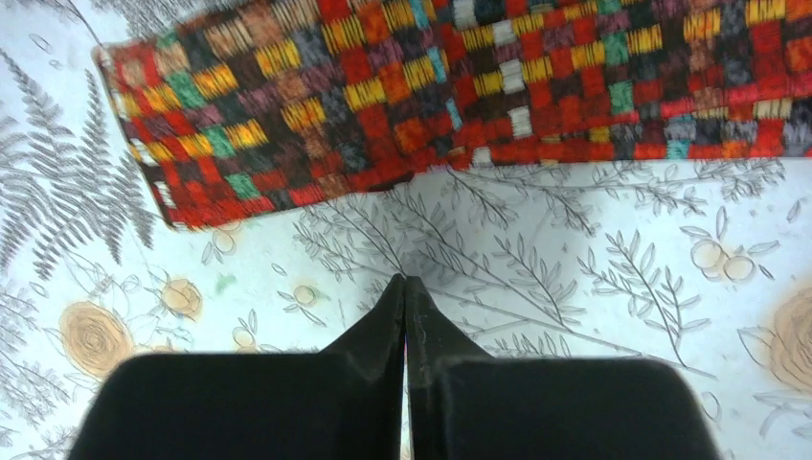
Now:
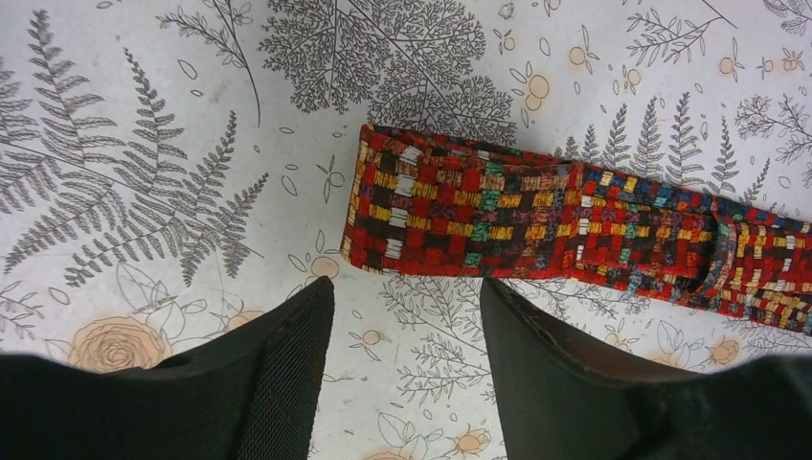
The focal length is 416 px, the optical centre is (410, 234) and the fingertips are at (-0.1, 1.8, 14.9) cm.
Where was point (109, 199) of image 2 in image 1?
[36, 192]
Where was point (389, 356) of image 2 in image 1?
[333, 317]
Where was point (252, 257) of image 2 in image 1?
[158, 222]
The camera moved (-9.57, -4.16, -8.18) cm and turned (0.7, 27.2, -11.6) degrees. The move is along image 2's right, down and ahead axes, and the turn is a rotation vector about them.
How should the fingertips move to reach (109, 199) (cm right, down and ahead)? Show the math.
Match in image 1: (36, 192)
Lens distortion: small
Corrected for the turn = (36, 192) rotated by (-0.7, -27.2, 11.6) degrees = (-627, -31)
Disparity in x = -627 - 109 = -736 px
Pixels from centre = -627 - 410 = -1037 px
Depth = (focal length · move right - pixels from centre · move ahead) / disparity = (416 · (-9.57) - (-1037) · (-8.18)) / (-736) = (-3981.12 - 8482.66) / (-736) = -12463.78 / (-736) = 16.9 cm
Right of the camera ≈ -12.4 cm
Down from the camera ≈ -1.5 cm
From the fingertips = (right, down, depth) - fingertips = (-12.4, -1.5, 16.9) - (-0.1, 1.8, 14.9) = (-12.3, -3.3, 2.0) cm
Would the fingertips close on that exact spot? no
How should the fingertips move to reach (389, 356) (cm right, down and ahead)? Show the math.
Match in image 1: (333, 317)
Lens distortion: small
Corrected for the turn = (333, 317) rotated by (-0.7, -27.2, 11.6) degrees = (67, 299)
Disparity in x = 67 - 389 = -322 px
Pixels from centre = 67 - 410 = -343 px
Depth = (focal length · move right - pixels from centre · move ahead) / disparity = (416 · (-9.57) - (-343) · (-8.18)) / (-322) = (-3981.12 - 2805.74) / (-322) = -6786.86 / (-322) = 21.1 cm
Right of the camera = (x - centre x) · depth / focal length = (389 - 410) · 21.1 / 416 = -1.1 cm
Down from the camera = (y - centre y) · depth / focal length = (356 - 234) · 21.1 / 416 = 6.2 cm
From the fingertips = (right, down, depth) - fingertips = (-1.1, 6.2, 21.1) - (-0.1, 1.8, 14.9) = (-1.0, 4.4, 6.2) cm
Would the fingertips close on that exact spot? no
